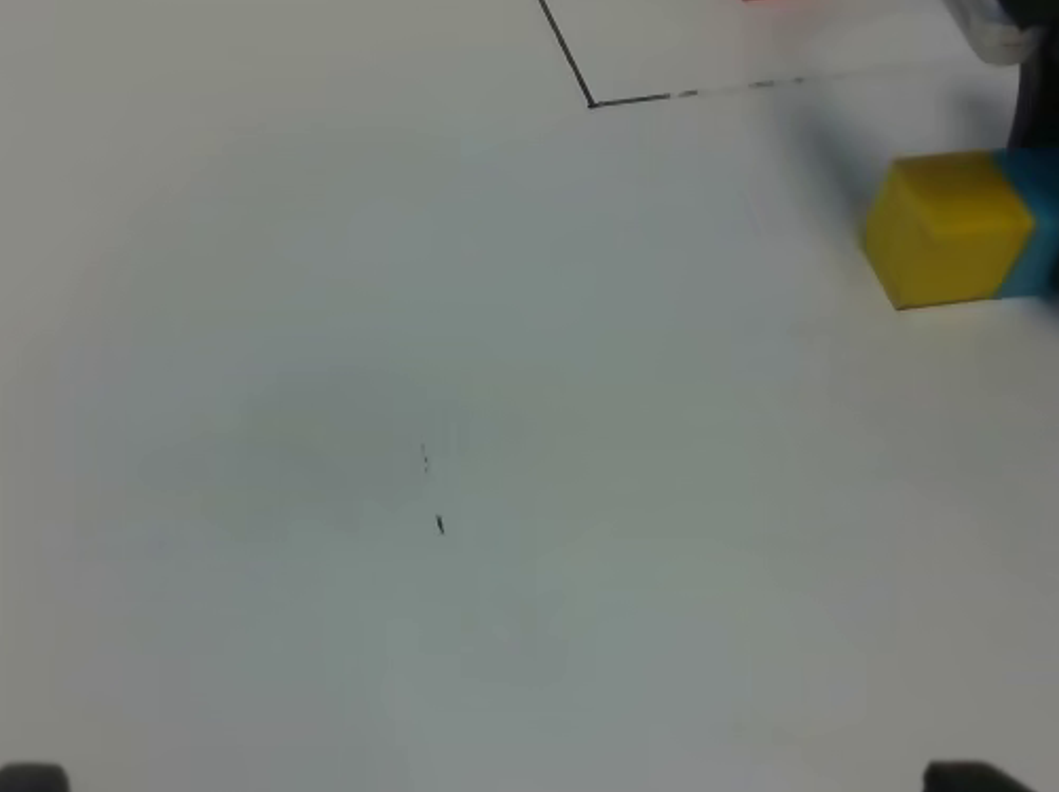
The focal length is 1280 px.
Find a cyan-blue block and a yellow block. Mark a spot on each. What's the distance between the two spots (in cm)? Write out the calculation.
Cyan-blue block: pixel (1055, 180), depth ≈ 45.8 cm
Yellow block: pixel (948, 231), depth ≈ 44.4 cm
Offset in the image plane ≈ 4.8 cm
Depth offset = 45.8 − 44.4 = 1.4 cm
Straight-line distance = √(offset in the image plane² + depth offset²) = √(4.8² + 1.4²) = 5.0 cm
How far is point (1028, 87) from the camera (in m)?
0.453
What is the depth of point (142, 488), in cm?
41.1
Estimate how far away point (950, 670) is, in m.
0.389
